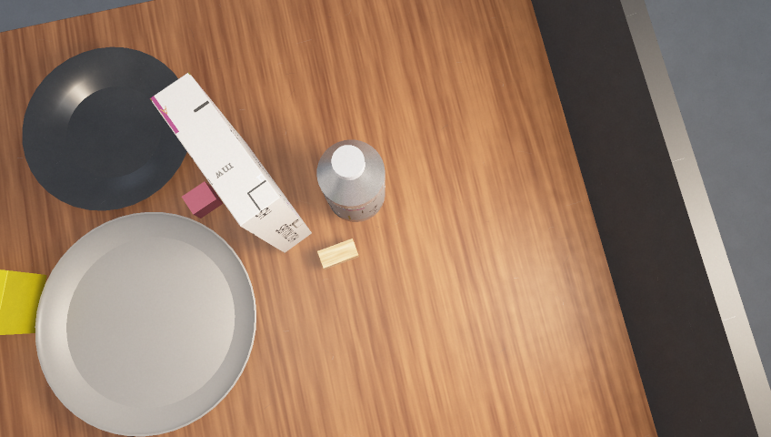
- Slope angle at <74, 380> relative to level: 21°
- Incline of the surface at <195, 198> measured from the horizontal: 0°
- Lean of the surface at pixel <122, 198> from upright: 66°
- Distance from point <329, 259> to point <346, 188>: 11.9 centimetres
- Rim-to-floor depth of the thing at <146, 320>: 1.3 centimetres
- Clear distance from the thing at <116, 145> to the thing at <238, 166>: 3.3 centimetres
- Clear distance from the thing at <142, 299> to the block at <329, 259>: 7.9 centimetres
